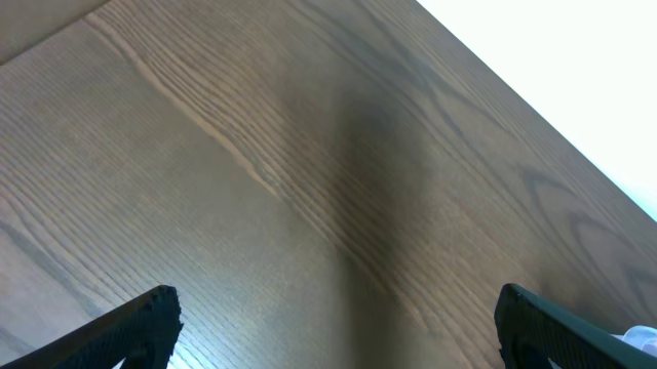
Relative to the camera, point 363,281 sits at a depth of 36.5cm.
Point 592,254 has a depth from the camera of 44.7cm.
The scene depth at point 549,183 is 45.9cm.
Depth comparison of point 54,133 and point 507,84: the farther is point 507,84.
Point 160,226 appears at a camera distance of 33.0cm.
Relative to the camera, point 128,252 sits at a depth of 31.8cm.
The segment joining point 128,252 and point 592,254 has a length of 56.5cm.
